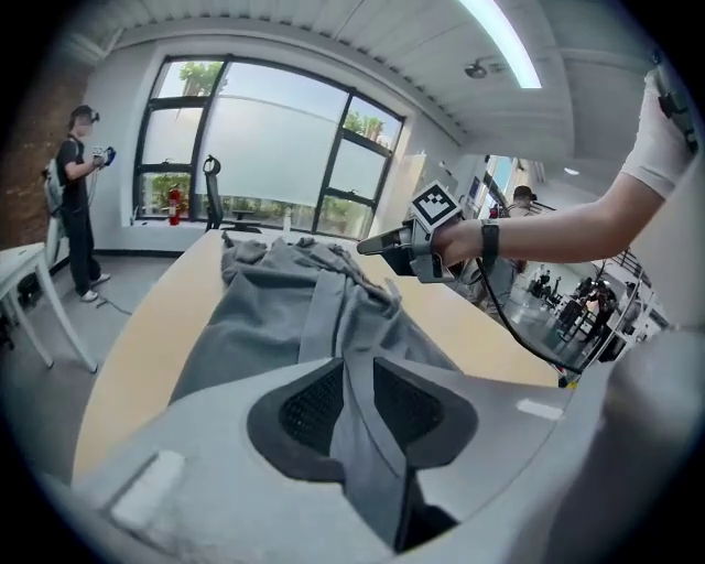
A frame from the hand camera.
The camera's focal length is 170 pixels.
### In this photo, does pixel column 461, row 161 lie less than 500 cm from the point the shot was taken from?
yes

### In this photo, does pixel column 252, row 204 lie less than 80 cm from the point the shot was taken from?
no

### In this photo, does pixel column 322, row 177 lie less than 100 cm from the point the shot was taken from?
no

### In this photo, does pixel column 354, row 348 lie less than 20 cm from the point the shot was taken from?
no

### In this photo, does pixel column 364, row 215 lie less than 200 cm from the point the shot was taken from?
no

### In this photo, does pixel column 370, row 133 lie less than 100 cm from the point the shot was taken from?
no

